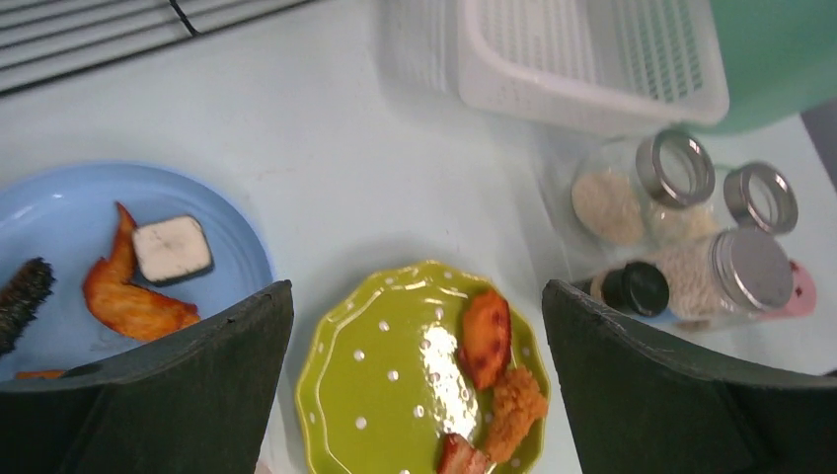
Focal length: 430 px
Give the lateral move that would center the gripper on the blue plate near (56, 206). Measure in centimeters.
24.1 centimeters to the left
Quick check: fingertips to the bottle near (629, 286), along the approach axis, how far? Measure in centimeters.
8.1 centimeters
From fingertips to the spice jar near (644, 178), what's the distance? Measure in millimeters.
272 millimeters
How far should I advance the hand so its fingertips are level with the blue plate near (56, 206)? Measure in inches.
4.5 inches
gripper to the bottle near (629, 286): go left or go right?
right
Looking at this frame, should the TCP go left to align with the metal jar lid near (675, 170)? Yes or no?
no
